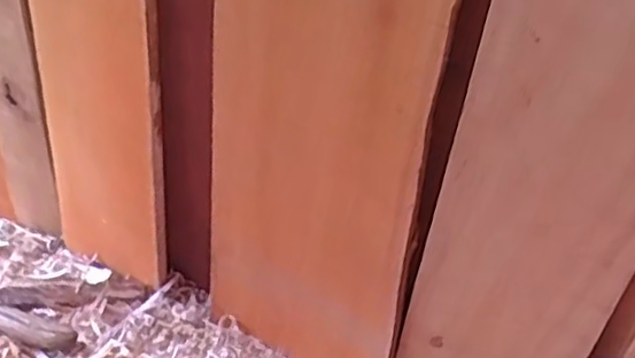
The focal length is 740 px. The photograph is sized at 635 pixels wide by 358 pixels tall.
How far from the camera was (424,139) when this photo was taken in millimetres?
467

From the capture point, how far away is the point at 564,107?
0.416 meters

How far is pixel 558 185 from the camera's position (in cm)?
44.8

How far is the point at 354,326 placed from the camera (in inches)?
23.37

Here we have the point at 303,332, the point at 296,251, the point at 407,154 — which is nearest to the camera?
the point at 407,154

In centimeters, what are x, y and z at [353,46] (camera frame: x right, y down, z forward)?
(2.2, -8.0, 45.0)

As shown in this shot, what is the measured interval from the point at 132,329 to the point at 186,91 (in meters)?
0.233

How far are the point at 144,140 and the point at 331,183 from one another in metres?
0.177

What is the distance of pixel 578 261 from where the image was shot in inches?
18.60

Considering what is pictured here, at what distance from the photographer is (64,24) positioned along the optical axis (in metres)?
0.569

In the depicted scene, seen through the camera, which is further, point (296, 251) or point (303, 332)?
point (303, 332)

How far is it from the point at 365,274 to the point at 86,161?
0.881 feet

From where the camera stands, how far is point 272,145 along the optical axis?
19.94 inches

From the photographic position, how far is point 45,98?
635 millimetres

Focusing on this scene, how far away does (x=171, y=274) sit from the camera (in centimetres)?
70.0

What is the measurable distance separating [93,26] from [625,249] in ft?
1.315

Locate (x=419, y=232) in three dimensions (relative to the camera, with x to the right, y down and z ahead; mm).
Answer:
(72, 37, 516)

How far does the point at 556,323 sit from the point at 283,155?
0.222m

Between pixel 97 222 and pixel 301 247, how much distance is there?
23.1 centimetres

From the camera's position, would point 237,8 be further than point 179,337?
No

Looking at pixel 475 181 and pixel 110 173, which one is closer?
pixel 475 181

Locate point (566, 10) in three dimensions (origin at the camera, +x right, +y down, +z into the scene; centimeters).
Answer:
(13.0, -8.7, 38.5)

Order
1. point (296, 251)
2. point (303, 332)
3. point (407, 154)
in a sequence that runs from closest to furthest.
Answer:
point (407, 154), point (296, 251), point (303, 332)
